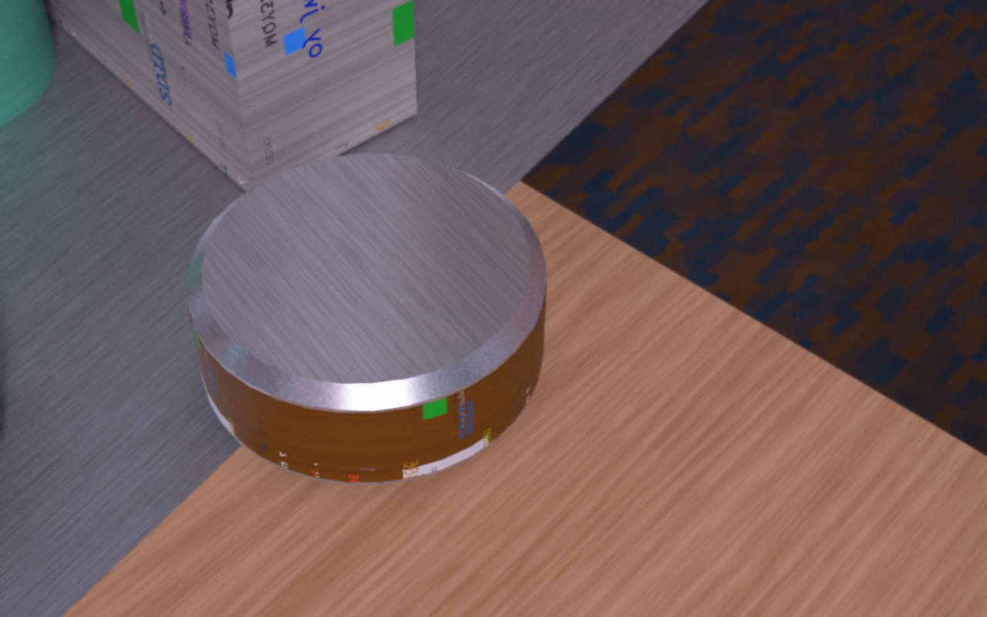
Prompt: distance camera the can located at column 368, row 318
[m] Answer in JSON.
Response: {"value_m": 0.337}

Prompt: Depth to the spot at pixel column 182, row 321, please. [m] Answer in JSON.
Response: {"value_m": 0.384}

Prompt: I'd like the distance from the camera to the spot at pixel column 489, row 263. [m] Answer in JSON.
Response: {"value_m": 0.350}

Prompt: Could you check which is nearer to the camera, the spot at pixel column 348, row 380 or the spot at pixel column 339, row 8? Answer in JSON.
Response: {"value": "spot at pixel column 348, row 380"}

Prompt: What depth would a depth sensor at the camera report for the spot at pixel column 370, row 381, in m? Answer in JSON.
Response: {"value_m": 0.324}

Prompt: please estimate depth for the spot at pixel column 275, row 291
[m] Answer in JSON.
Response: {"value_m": 0.343}

